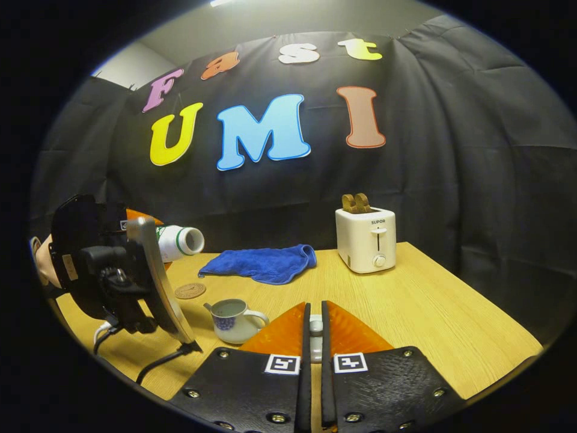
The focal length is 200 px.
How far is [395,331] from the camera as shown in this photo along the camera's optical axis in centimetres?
20.7

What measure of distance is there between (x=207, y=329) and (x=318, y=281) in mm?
296

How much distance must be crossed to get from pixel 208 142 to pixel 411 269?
90.2cm

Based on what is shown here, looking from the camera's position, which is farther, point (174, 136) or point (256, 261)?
point (174, 136)

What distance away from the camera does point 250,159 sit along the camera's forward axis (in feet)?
2.331

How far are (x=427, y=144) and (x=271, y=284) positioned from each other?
75.4cm

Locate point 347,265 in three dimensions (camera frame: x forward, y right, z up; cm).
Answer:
(50.4, 16.3, -15.6)

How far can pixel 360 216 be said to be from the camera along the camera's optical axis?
1.440 feet

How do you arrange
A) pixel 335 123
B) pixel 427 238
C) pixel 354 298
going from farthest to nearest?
pixel 335 123
pixel 427 238
pixel 354 298

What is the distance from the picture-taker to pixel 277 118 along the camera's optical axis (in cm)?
66.8

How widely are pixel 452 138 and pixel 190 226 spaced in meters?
1.147

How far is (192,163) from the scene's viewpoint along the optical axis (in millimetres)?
756

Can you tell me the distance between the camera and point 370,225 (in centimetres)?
41.8

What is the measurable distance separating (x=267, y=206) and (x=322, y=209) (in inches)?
8.16

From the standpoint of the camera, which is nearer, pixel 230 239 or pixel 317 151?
pixel 317 151

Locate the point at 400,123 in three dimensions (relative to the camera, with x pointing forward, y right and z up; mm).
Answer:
(584, 429, 426)

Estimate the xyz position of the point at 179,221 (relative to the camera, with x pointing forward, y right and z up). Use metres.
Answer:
(0.809, -0.519, -0.020)

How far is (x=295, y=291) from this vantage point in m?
0.419

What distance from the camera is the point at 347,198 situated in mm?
542

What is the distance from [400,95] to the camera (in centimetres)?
55.9

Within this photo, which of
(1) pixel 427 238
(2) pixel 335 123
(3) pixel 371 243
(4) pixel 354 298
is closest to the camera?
(4) pixel 354 298

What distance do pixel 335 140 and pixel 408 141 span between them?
0.956 ft

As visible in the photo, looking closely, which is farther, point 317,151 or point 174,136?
point 174,136
